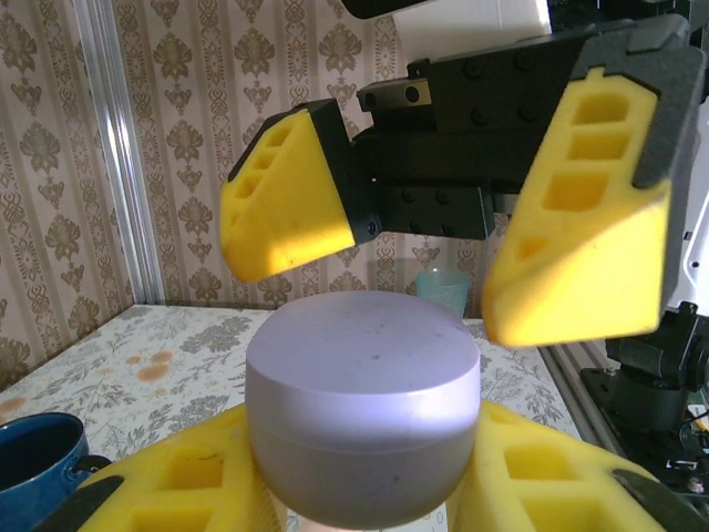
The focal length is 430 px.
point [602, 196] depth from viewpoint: 0.083 meters
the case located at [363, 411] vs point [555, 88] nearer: the case located at [363, 411]
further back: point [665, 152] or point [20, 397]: point [20, 397]
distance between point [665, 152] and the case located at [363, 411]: 0.072 meters
